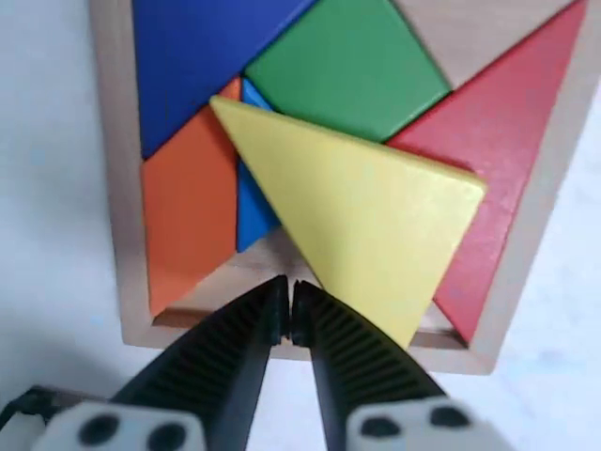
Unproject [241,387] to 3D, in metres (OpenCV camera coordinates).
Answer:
(-0.015, 0.035, 0.092)

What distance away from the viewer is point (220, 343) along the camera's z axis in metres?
0.10

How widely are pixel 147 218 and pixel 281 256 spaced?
4.0 cm

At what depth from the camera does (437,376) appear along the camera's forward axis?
0.500 ft

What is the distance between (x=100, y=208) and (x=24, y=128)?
1.13 inches

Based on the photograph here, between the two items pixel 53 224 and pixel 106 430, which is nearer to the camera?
pixel 106 430

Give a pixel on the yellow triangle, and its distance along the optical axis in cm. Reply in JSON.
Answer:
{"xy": [366, 226], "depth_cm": 10.8}

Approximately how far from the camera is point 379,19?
0.316 feet

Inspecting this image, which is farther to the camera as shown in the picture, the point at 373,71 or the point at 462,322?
the point at 462,322

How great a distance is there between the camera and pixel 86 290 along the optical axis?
0.14 metres

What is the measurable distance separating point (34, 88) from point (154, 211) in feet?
0.15

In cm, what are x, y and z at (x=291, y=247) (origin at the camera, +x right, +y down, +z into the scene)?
(-0.5, 0.7, 12.8)

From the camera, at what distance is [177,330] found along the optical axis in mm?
135

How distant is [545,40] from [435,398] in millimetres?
84

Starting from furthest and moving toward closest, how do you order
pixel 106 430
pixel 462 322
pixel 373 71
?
pixel 462 322 > pixel 373 71 > pixel 106 430

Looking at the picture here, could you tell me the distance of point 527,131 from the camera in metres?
0.11

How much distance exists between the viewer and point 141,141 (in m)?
0.11

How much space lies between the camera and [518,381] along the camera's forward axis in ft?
0.50
